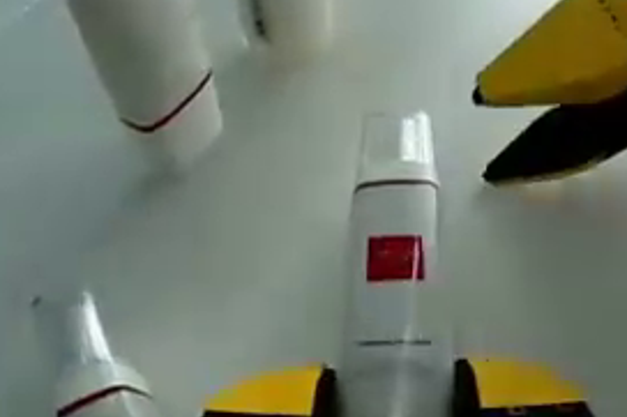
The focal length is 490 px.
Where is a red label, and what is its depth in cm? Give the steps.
Pixel: (393, 256)
Opposite edges: (366, 259), (421, 256)
Size in pixels = √((421 − 366)² + (259 − 256)²) = 55 px
True size ≈ 1.4 cm
Distance from the camera = focal length × true size / size in pixels = 490 × 1.4 / 55 = 12.5 cm
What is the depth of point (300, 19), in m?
0.223
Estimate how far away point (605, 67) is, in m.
0.112
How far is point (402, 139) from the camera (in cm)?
14.7
